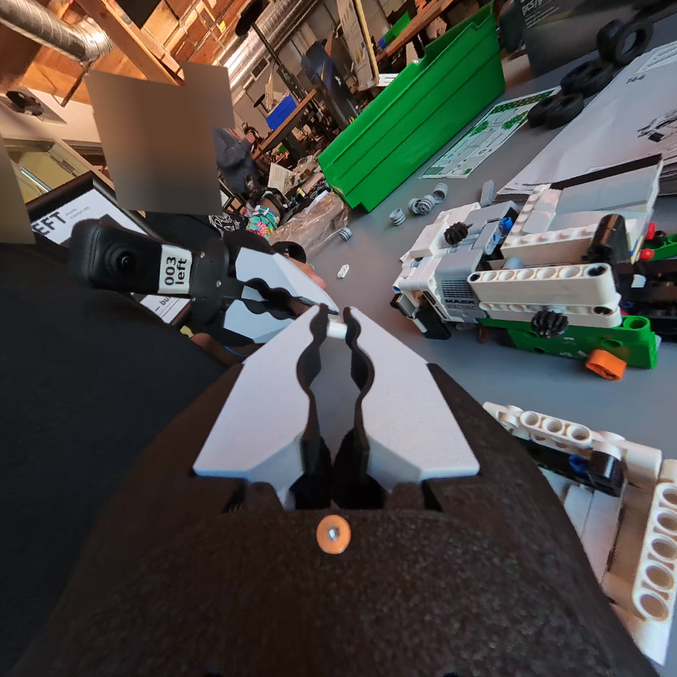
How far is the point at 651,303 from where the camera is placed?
0.131 metres

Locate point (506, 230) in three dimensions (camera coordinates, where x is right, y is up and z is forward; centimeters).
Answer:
(9.4, 6.0, 15.9)

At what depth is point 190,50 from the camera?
4.914 metres

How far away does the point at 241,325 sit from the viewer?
0.213m

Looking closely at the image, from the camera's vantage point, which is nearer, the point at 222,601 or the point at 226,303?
the point at 222,601

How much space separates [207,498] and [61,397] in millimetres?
205

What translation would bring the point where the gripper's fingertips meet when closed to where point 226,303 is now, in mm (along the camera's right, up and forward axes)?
(-89, 13, 75)

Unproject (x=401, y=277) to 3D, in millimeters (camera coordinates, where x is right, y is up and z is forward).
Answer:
(43, 41, 192)

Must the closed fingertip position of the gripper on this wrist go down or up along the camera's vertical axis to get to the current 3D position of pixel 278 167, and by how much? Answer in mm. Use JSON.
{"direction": "up", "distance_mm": 1064}

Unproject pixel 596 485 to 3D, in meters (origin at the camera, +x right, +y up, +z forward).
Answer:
(0.097, -0.055, 0.107)

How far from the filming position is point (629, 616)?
0.276 feet

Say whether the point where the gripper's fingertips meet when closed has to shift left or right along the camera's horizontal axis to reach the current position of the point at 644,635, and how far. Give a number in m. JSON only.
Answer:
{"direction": "right", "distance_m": 0.085}

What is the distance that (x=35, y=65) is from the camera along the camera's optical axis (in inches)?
127.08

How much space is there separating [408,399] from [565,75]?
1.614ft

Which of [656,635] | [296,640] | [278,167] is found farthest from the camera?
[278,167]

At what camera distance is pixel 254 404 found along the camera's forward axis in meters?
0.080

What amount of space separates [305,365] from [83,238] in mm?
182

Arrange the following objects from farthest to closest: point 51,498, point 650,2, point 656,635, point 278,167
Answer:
point 278,167 → point 650,2 → point 51,498 → point 656,635

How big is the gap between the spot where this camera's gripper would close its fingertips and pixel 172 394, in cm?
19.1

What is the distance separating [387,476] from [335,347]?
24.3 cm

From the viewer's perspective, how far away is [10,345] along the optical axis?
0.613 ft

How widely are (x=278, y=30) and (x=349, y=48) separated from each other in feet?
18.703

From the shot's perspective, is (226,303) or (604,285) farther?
(226,303)

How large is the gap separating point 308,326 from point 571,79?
0.411 metres

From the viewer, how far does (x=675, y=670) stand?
0.085 meters

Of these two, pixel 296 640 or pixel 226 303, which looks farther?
pixel 226 303

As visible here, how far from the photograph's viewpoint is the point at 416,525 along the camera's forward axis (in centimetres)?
5.1
